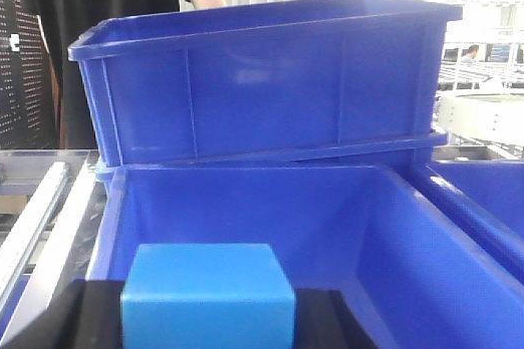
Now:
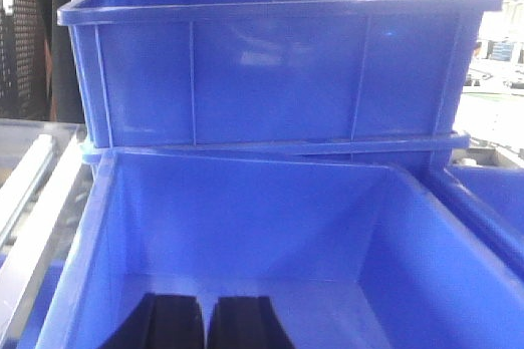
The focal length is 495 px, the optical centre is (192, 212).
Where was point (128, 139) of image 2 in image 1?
[137, 157]
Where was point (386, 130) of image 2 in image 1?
[371, 134]
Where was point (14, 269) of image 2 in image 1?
[38, 284]
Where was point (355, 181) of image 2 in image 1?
[345, 181]
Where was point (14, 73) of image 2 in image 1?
[23, 107]
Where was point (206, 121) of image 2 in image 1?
[205, 136]
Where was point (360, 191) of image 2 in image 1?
[351, 190]
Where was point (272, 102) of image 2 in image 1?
[264, 115]
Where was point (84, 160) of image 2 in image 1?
[98, 179]
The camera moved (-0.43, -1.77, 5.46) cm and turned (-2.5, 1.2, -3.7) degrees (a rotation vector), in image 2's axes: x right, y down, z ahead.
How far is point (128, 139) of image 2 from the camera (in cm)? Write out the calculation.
Match in image 1: (137, 157)
Lens distortion: small
With the camera's turn undone = (137, 157) rotated by (2.5, -1.2, 3.7) degrees = (131, 131)
Parallax in y = 131 - 139 = -8 px, too small to triangulate
Depth ~ 56.3 cm
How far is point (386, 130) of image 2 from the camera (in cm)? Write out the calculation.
Match in image 1: (371, 134)
Lens distortion: small
With the camera's turn undone = (371, 134) rotated by (2.5, -1.2, 3.7) degrees = (366, 124)
Parallax in x = 366 - 386 = -20 px
Pixels from centre = 366 - 192 = 174 px
Depth = (focal length * move right - pixels from centre * move ahead) / parallax = (495 * (-0.43) - 174 * 5.46) / (-20) = (-212.85 - 950.04) / (-20) = -1162.89 / (-20) = 58.1 cm
